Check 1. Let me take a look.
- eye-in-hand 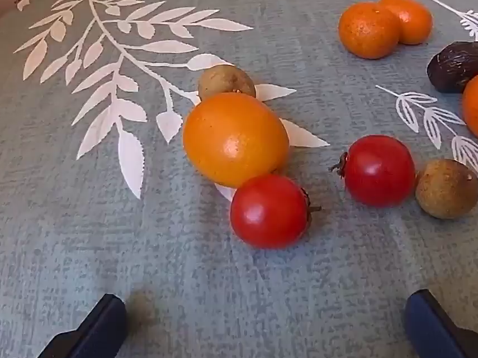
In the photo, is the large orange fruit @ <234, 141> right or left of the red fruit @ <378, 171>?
left
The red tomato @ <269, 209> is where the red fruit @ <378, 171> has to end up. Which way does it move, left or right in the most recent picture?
left
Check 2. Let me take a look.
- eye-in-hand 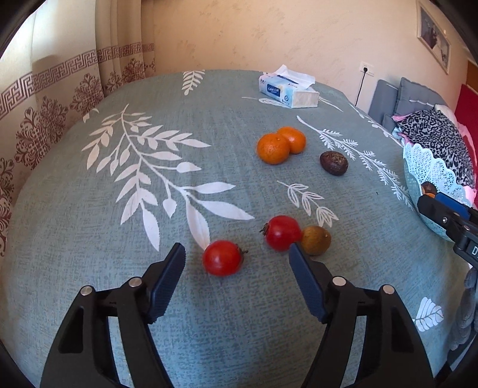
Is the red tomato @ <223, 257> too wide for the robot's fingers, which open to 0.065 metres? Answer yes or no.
no
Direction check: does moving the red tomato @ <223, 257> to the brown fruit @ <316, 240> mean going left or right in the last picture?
right
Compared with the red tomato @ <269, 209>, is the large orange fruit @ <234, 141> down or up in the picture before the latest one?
up
